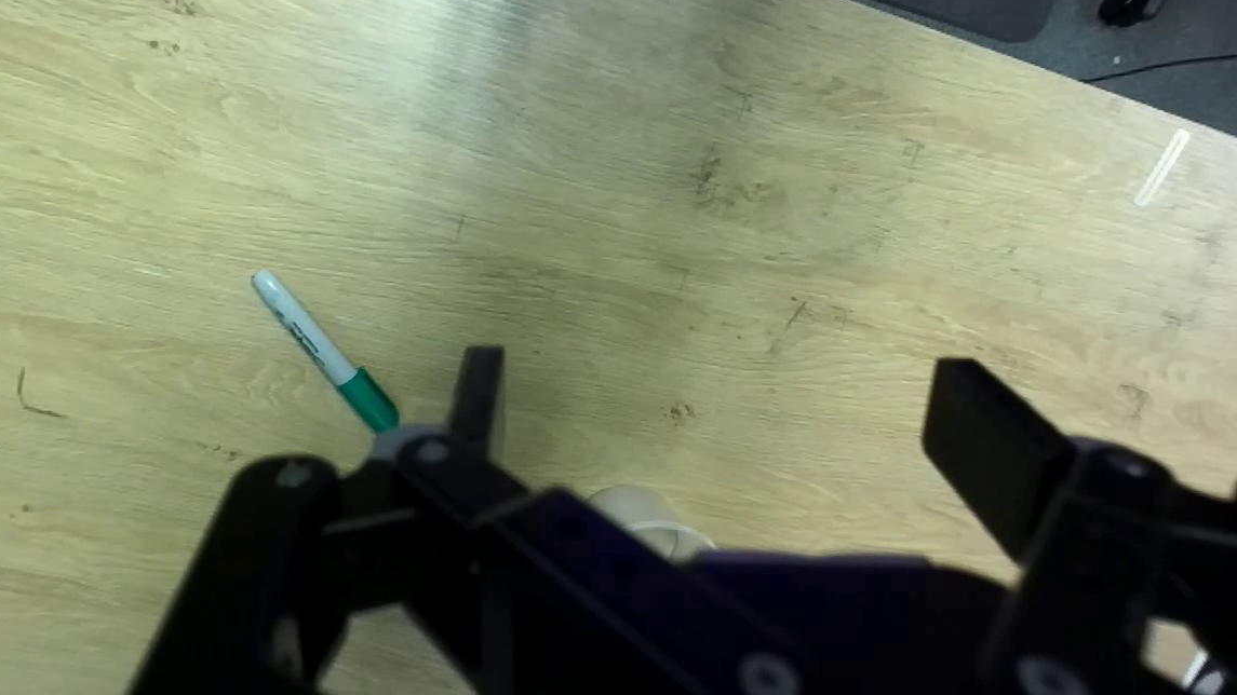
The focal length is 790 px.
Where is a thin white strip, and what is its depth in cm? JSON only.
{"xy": [1161, 167], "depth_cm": 56.6}
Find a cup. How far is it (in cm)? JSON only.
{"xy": [635, 506], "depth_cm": 55.1}
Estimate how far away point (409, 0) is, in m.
0.47
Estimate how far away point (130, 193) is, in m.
0.48
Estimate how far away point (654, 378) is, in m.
0.56
